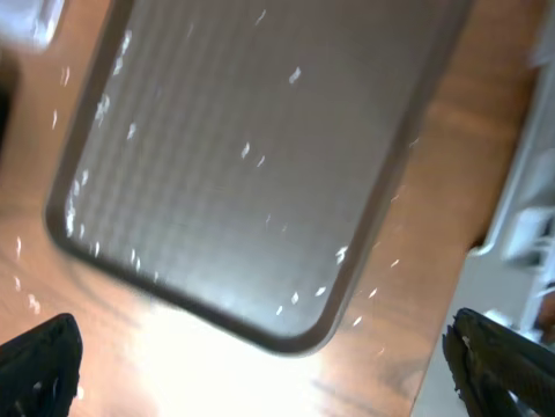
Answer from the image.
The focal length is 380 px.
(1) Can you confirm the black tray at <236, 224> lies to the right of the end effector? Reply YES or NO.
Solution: NO
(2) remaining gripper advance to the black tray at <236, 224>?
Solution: Something like 23.2 centimeters.
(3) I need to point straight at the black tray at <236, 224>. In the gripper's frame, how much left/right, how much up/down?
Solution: It's 2.1 centimeters to the left and 8.5 centimeters down.
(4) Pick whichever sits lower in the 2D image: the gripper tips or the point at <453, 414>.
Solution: The point at <453, 414> is lower in the 2D image.
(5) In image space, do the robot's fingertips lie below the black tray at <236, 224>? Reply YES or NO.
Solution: YES.
